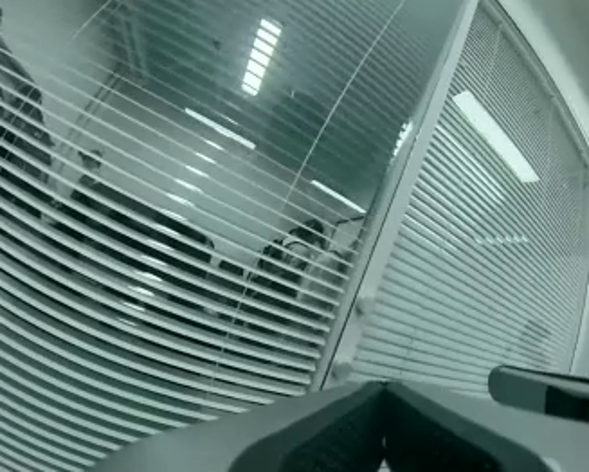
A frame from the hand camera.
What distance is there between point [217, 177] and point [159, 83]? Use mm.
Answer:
About 171 mm.
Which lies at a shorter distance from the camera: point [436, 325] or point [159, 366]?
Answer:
Point [159, 366].
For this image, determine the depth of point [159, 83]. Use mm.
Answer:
About 390 mm.
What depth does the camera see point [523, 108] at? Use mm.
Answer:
About 705 mm.
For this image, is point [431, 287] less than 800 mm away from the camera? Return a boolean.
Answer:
True
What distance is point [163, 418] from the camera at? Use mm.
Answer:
About 340 mm.
